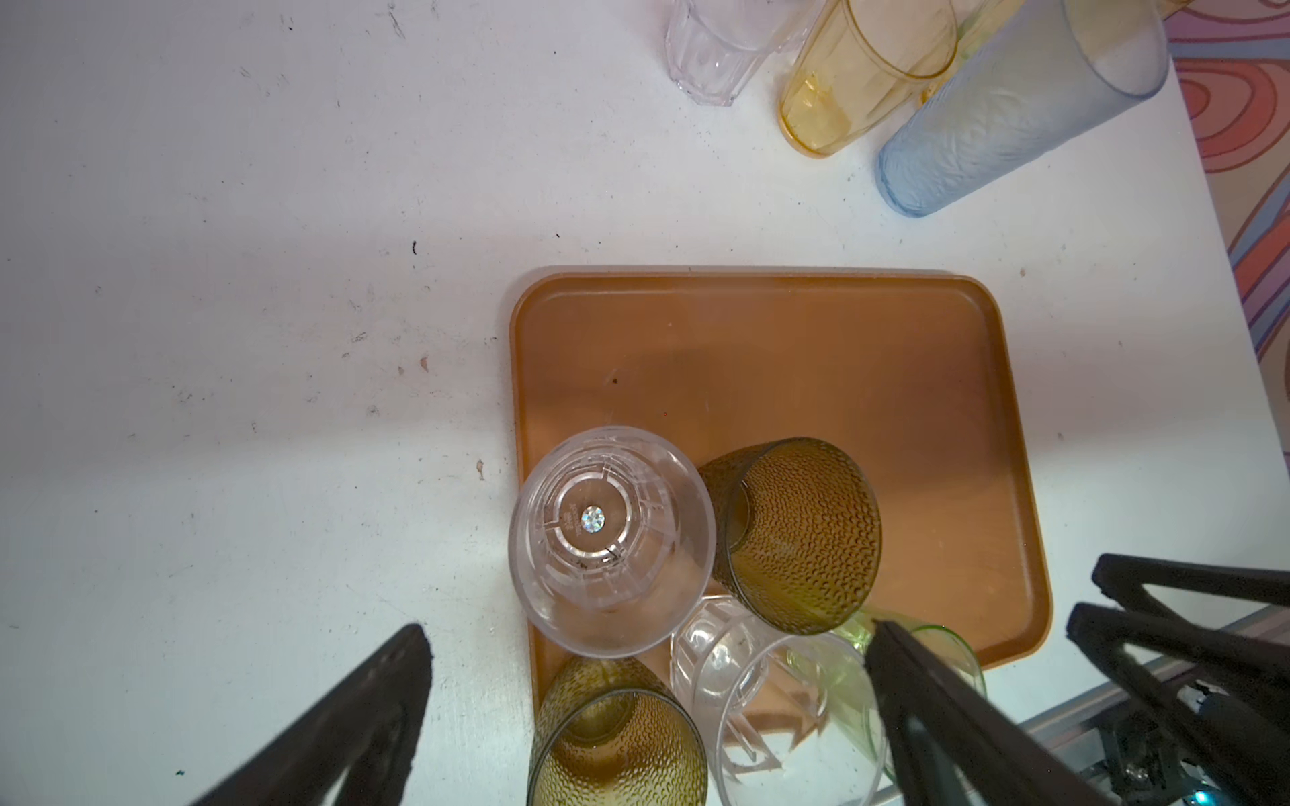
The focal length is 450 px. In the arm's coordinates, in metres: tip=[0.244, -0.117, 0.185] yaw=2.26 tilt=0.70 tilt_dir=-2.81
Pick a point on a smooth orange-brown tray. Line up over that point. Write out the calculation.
Smooth orange-brown tray: at (727, 362)
Going straight down, the gripper lands at: (561, 550)
Gap right in the image ≈ 0.107 m
Gap up in the image ≈ 0.108 m
Image right, in the arm's axes = (cos(yaw), sin(yaw)) = (cos(2.26), sin(2.26)) = (-0.636, 0.772)
Image up, in the arm's axes = (-sin(yaw), cos(yaw)) = (-0.772, -0.636)
Move = gap right × image right + gap up × image up = 0.107 × (-0.636, 0.772) + 0.108 × (-0.772, -0.636) = (-0.151, 0.014) m
New position = tip + move = (0.244, -0.117) + (-0.151, 0.014) = (0.093, -0.103) m
Length of the move = √((-0.151)² + 0.014²) = 0.152 m
Lined up before moving (within 0.02 m)? 0.152 ≥ 0.02, so no
